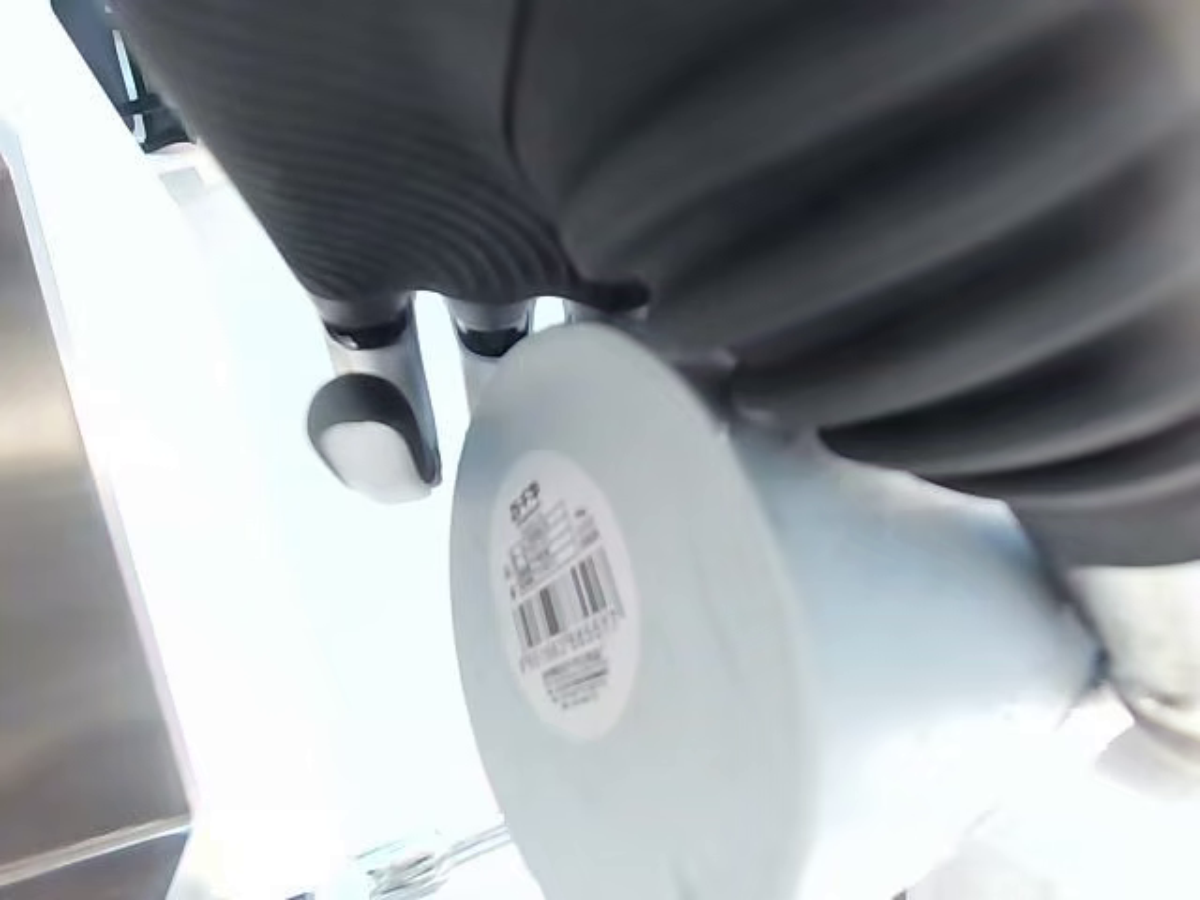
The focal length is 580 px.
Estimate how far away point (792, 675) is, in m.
0.064
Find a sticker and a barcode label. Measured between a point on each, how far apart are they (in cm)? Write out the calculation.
Sticker: pixel (559, 557), depth ≈ 9.9 cm
Barcode label: pixel (576, 595), depth ≈ 9.5 cm
Difference across the image ≈ 0.6 cm
Depth difference = 9.9 − 9.5 = 0.4 cm
Straight-line distance = √(difference across the image² + depth difference²) = √(0.6² + 0.4²) = 0.7 cm
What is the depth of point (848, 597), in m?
0.066
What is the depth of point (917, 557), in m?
0.071
